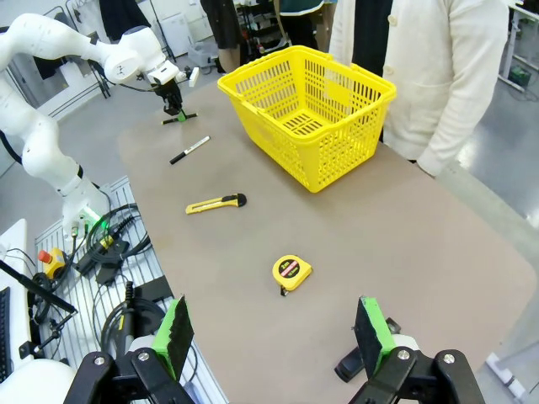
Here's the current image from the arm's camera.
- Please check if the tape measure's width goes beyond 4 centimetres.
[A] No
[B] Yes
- [B] Yes
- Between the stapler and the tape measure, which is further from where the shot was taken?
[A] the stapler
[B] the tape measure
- [B] the tape measure
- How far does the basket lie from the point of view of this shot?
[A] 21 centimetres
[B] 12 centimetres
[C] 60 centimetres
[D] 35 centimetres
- [C] 60 centimetres
